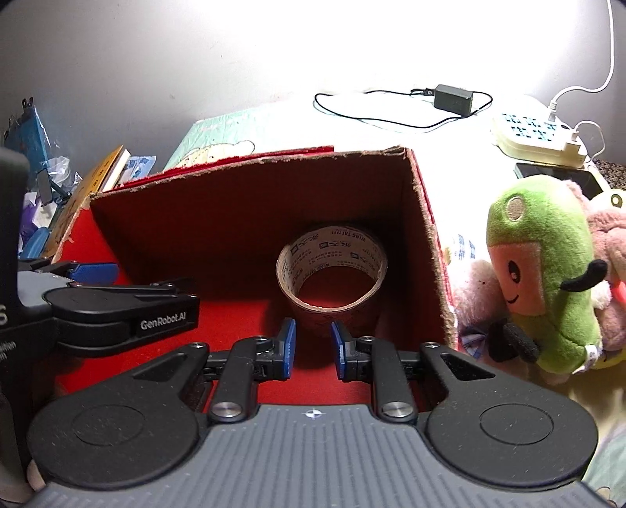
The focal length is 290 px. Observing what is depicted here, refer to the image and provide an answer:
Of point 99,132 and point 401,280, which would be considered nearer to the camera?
point 401,280

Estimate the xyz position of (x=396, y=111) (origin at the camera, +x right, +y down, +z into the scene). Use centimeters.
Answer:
(14.1, -24.6, 45.1)

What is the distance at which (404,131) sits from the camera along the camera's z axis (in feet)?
1.354

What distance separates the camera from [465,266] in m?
0.195

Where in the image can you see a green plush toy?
(544, 274)

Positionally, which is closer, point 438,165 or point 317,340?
point 317,340

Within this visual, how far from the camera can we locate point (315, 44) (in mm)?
434

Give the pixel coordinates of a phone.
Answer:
[556,174]

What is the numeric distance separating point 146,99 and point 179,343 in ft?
1.798

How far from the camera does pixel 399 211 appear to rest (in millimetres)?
226

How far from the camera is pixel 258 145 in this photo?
0.448 meters

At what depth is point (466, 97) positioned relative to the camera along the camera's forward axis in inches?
15.54

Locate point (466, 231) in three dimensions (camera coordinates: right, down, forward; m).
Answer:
(0.164, -0.024, 0.287)

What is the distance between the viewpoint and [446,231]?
0.962 ft

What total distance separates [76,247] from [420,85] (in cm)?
61.4

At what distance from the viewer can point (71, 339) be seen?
0.075 meters

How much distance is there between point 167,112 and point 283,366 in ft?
2.137

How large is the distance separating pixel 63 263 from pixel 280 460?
20.2 cm

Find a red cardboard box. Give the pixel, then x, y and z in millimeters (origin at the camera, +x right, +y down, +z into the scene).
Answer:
[243, 195], at (-57, -45, 223)

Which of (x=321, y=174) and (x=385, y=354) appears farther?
(x=321, y=174)

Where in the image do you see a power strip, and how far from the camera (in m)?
[536, 137], 0.318 m
